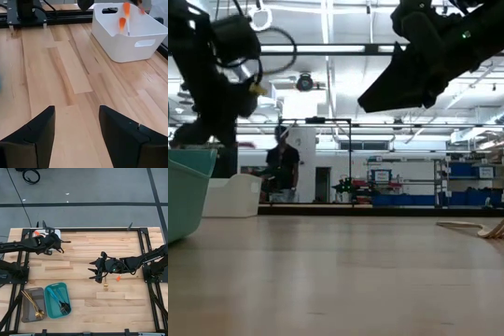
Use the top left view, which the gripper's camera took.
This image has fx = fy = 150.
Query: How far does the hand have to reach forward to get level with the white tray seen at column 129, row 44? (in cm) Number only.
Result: 27.1
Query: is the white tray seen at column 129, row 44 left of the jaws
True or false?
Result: false
